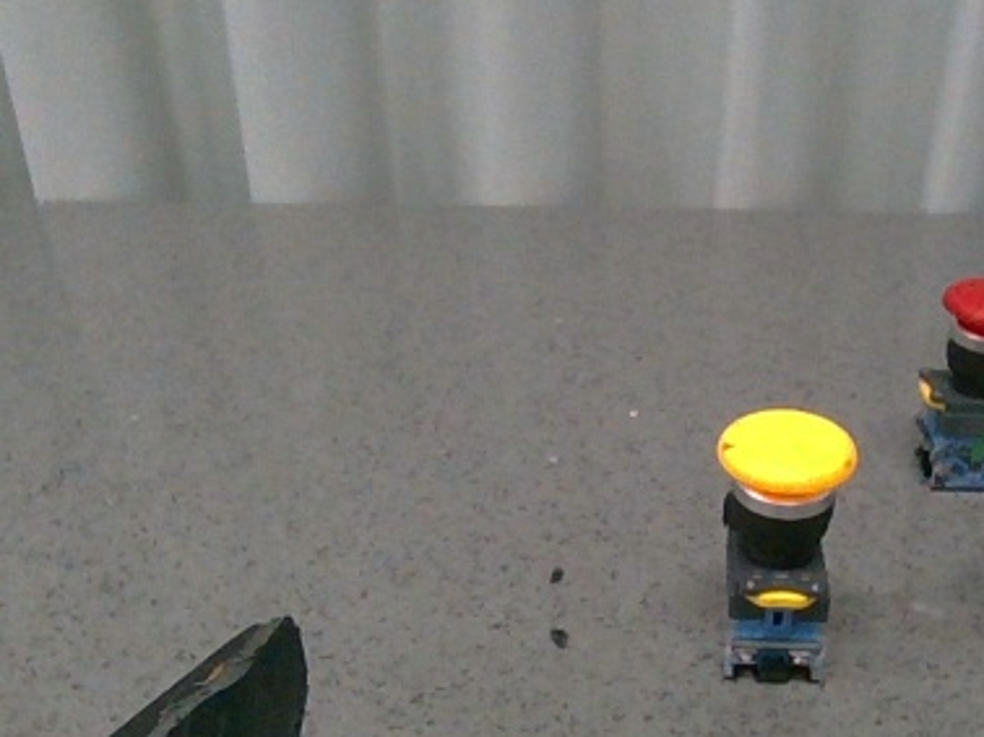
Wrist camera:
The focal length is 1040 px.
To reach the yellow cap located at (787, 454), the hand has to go right.
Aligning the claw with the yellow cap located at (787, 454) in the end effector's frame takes 3.7 centimetres to the right and 8.2 centimetres down.
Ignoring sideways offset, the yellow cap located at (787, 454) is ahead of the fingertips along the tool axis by 16.8 centimetres.
